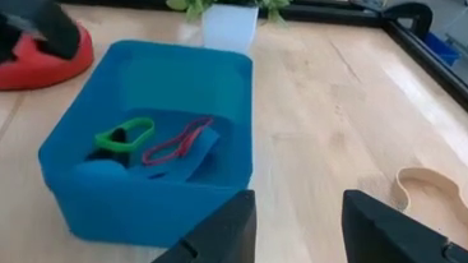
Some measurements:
### The bin at pixel (x=163, y=207): lateral and vertical shift needed to align the TCP? Reply in plain English.
2.7 inches left and 2.9 inches down.

### Would the bin at pixel (x=163, y=207) remain out ahead of the end effector after it moves 7 inches forward? Answer yes or no.
no

